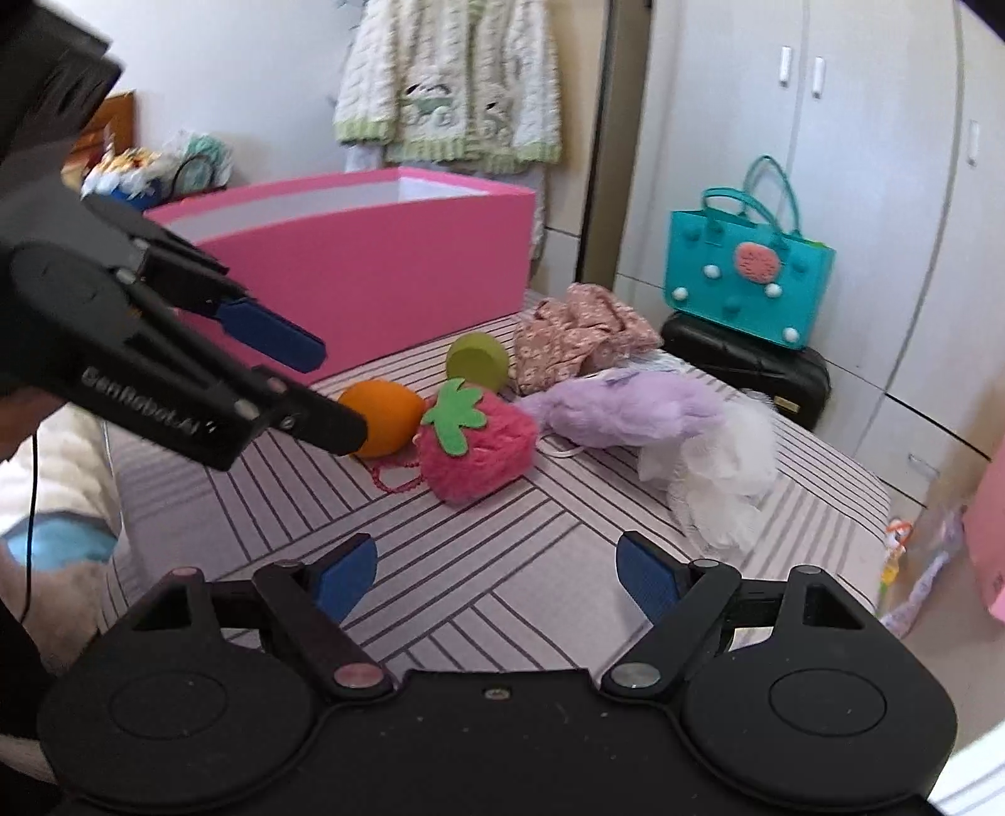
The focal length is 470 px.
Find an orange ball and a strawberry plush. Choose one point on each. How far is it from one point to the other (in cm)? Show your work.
Orange ball: pixel (387, 418), depth ≈ 22.2 cm
Strawberry plush: pixel (478, 443), depth ≈ 20.7 cm
Difference across the image ≈ 4.6 cm
Depth difference = 22.2 - 20.7 = 1.5 cm
Straight-line distance = sqrt(difference across the image^2 + depth difference^2) = sqrt(4.6^2 + 1.5^2) = 4.8 cm
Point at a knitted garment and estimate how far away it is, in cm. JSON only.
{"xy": [453, 76], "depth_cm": 81.9}
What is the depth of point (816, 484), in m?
0.252
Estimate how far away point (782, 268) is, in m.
0.661
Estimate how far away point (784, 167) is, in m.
0.692
